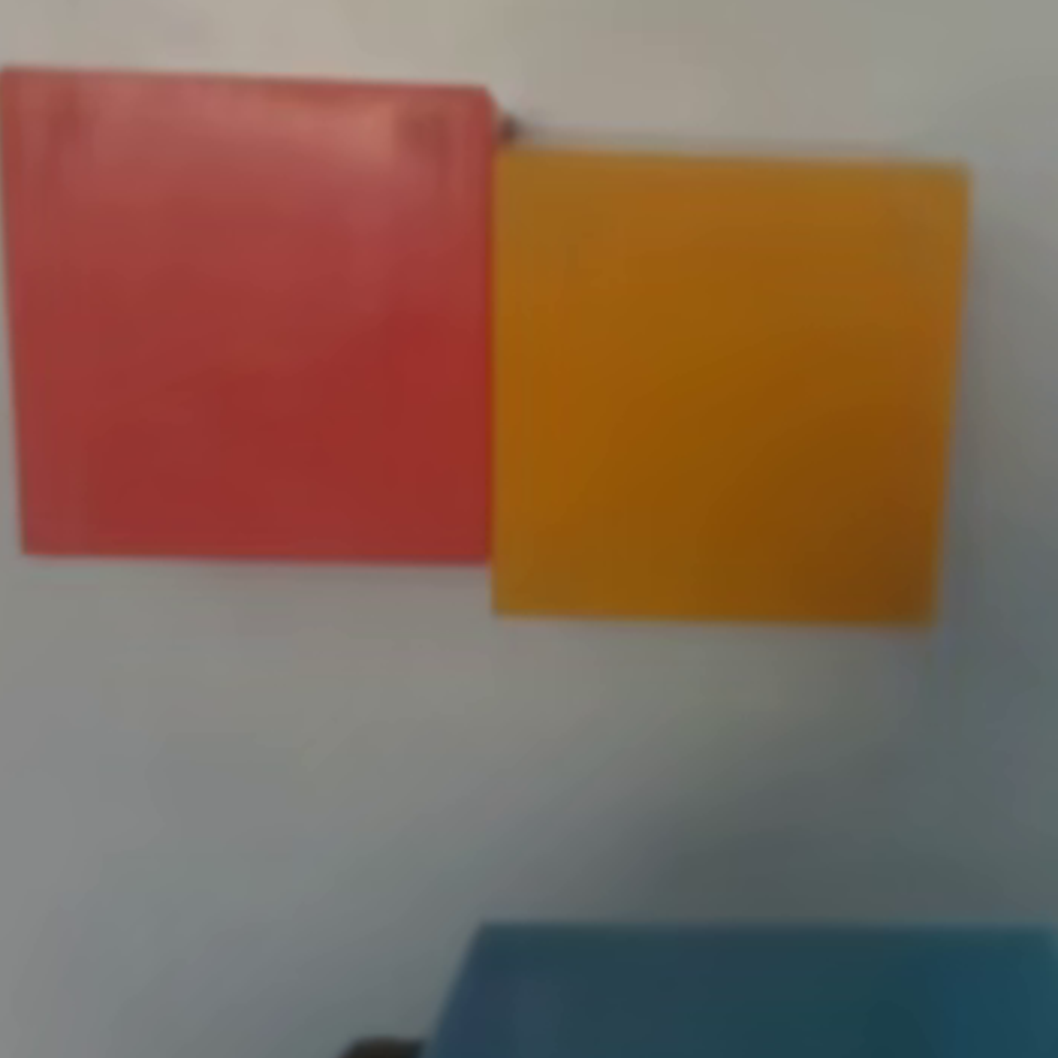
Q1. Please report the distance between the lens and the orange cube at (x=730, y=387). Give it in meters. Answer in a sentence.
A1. The distance between the lens and the orange cube at (x=730, y=387) is 0.157 meters.

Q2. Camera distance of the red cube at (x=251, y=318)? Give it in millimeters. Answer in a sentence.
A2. The range from the camera to the red cube at (x=251, y=318) is 155 millimeters.

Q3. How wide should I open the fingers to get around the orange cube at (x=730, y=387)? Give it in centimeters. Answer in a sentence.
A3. Side to side, the width of the orange cube at (x=730, y=387) is about 4.0 centimeters.

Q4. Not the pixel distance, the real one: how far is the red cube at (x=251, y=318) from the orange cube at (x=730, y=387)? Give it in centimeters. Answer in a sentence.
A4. As the crow flies, the red cube at (x=251, y=318) to the orange cube at (x=730, y=387) is 4.1 centimeters.

